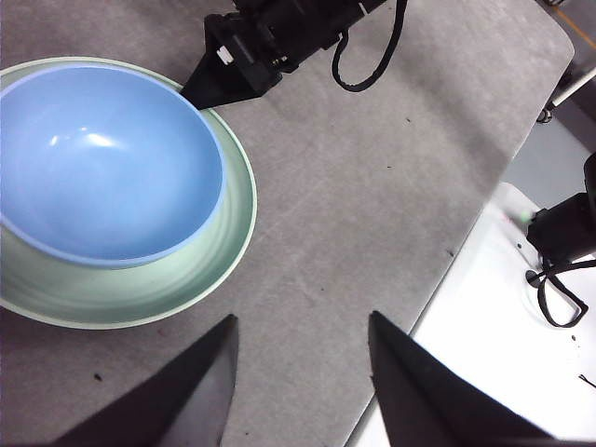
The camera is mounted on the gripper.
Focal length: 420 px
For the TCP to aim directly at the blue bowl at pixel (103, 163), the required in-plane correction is 14 cm to the left and 1 cm up.
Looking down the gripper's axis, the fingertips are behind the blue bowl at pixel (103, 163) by 18 cm.
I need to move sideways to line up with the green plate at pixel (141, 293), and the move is 10 cm to the left.
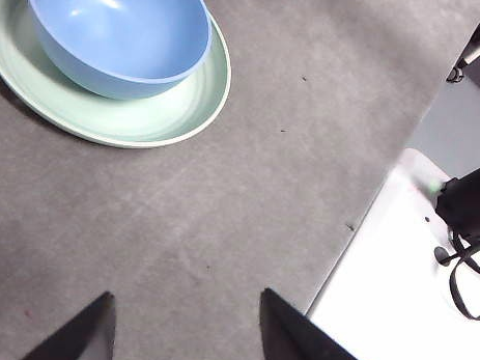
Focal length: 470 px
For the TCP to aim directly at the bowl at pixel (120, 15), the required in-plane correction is 6 cm to the left and 7 cm up.
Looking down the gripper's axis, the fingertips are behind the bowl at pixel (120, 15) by 33 cm.
